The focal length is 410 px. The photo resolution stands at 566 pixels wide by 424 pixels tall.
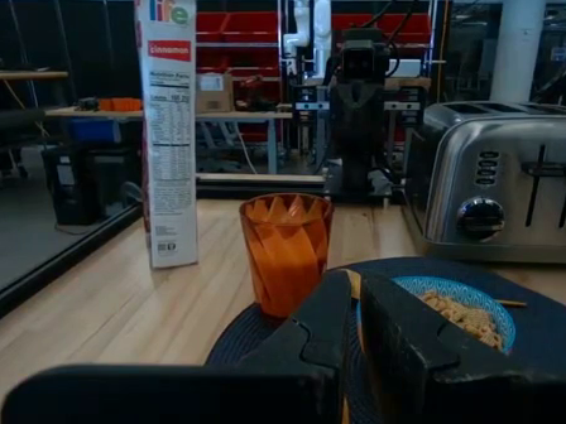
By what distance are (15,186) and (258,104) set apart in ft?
8.637

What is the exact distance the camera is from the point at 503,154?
17.77 inches

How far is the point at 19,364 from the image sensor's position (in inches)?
14.80

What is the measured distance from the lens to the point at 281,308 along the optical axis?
0.403 meters

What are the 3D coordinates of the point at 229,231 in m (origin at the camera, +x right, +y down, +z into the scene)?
(-0.081, 0.030, 0.641)

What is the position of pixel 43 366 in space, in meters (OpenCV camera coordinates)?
(-0.206, 0.134, 0.370)

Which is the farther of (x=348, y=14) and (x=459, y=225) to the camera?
(x=348, y=14)

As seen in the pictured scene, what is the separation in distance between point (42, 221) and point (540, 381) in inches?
146.37

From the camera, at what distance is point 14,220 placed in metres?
3.308

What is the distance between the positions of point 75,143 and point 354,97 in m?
3.175

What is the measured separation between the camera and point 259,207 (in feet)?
1.376

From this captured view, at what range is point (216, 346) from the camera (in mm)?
379

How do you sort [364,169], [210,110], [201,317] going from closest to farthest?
[201,317]
[364,169]
[210,110]

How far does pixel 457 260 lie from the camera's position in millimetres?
504

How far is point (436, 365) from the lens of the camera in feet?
0.189

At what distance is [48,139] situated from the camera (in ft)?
12.951

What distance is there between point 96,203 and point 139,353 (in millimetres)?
3172

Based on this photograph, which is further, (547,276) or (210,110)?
(210,110)

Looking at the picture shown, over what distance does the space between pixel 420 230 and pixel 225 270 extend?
10.38 inches

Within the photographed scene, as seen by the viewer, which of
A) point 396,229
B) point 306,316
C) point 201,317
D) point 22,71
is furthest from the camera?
point 22,71

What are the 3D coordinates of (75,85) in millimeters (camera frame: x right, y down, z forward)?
(-2240, -1377, 4692)

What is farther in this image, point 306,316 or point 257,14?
point 257,14

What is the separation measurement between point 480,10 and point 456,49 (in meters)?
0.523
